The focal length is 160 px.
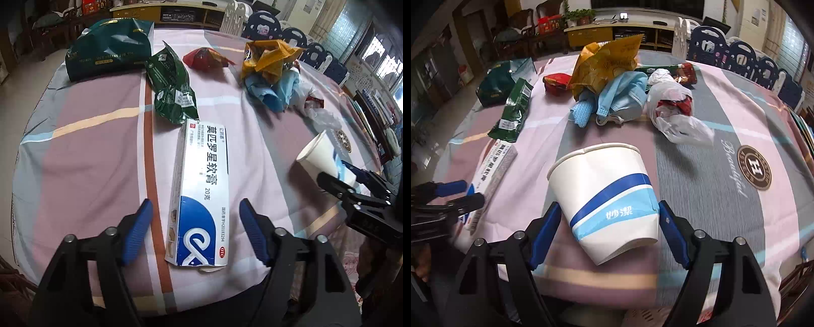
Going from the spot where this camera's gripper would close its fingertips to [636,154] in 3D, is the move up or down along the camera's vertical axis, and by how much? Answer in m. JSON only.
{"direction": "up", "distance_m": 0.043}

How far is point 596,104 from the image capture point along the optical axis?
202 mm

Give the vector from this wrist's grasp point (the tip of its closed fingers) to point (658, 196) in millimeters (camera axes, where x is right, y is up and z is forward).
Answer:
(49, 1, 24)

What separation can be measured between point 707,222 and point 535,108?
0.314m

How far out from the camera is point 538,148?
198mm

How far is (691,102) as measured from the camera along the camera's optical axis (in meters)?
0.165

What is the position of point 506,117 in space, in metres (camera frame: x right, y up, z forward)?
(-0.170, 0.075, 0.205)

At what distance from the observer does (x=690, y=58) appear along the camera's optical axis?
3.256ft

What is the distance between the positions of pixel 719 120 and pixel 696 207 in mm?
167

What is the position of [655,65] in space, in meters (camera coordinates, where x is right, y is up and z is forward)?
(0.112, 0.246, 0.321)

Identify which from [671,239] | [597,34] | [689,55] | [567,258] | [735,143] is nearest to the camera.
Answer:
[671,239]

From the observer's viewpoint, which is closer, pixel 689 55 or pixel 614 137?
pixel 614 137

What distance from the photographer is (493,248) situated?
5.7 cm

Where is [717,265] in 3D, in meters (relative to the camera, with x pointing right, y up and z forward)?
(0.108, -0.104, 0.103)

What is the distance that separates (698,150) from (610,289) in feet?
0.628

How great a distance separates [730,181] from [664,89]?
5.73 inches

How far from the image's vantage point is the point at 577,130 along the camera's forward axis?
8.28 inches

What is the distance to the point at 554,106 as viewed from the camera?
24.8 centimetres

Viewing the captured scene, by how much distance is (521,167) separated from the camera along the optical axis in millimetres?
182

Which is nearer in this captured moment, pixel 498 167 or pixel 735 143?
pixel 498 167

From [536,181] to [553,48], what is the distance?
111.36 inches

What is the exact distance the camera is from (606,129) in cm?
20.8

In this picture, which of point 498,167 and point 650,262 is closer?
point 650,262

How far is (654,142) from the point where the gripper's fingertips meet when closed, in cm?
10.4

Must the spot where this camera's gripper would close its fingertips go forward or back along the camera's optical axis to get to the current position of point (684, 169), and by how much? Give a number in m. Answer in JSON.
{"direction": "forward", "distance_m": 0.040}

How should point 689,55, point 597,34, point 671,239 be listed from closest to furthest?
point 671,239 < point 689,55 < point 597,34

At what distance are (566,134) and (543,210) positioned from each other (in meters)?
0.107
